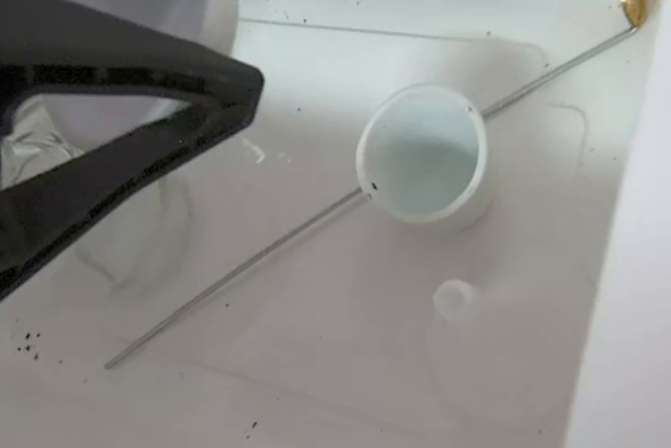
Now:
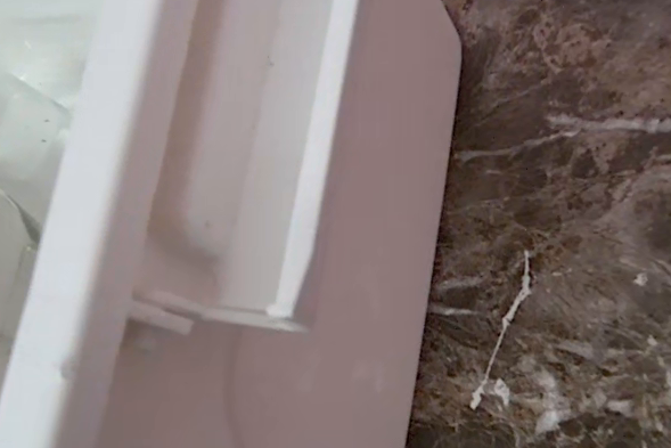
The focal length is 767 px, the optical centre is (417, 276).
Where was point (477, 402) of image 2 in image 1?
out of view
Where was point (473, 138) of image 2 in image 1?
out of view
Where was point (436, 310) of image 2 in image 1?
hidden
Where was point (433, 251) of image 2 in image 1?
hidden
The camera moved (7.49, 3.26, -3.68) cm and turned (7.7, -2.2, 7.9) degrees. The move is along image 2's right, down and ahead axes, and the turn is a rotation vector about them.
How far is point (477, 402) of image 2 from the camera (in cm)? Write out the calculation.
Match in image 1: out of view, so can't triangulate
Depth ≈ 26.6 cm
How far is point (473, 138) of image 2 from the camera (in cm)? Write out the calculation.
Match in image 1: out of view, so can't triangulate
Depth ≈ 29.3 cm
